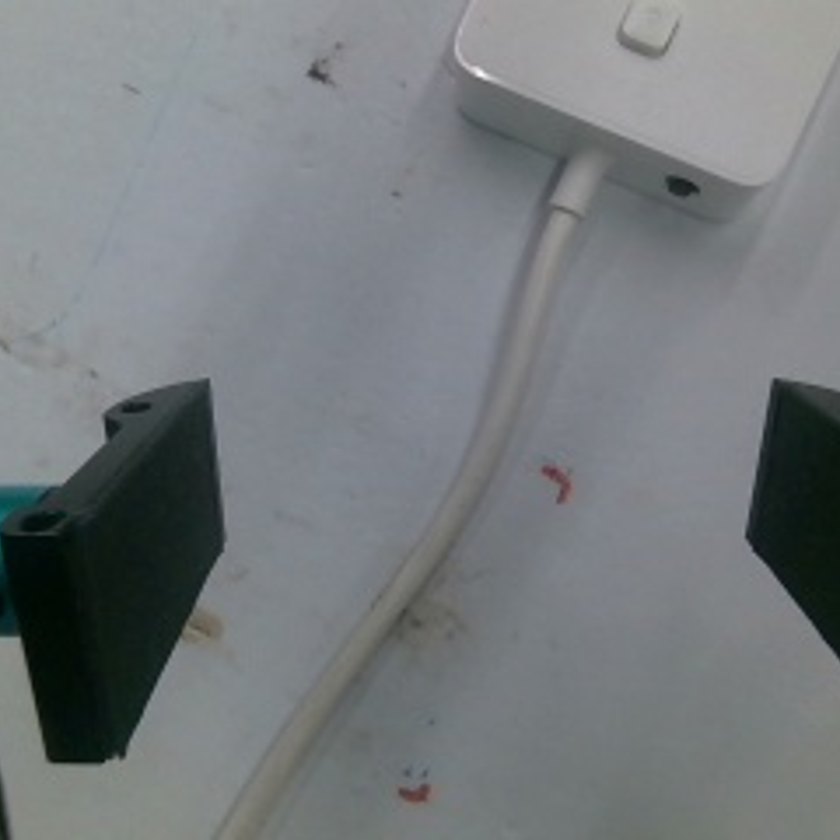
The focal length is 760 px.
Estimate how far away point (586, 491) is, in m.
0.209
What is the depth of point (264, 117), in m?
0.222
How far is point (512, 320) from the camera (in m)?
0.212
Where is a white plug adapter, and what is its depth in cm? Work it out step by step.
Location: (673, 82)
Edge pixels: (460, 108), (813, 108)
Apparent size = 813 - 460 = 353 px
Real size ≈ 8.7 cm
Distance = focal length · real size / apparent size = 760 · 8.7 / 353 = 18.7 cm
